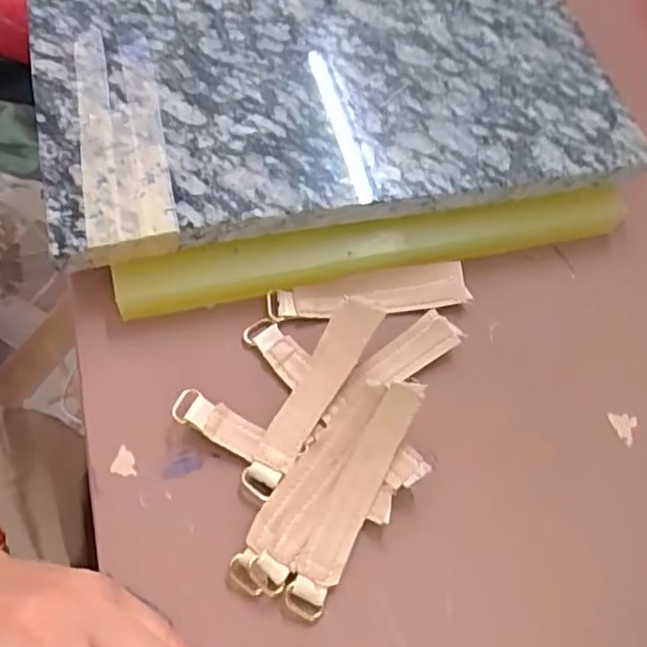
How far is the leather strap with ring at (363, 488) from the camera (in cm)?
25.5
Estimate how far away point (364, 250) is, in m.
0.30
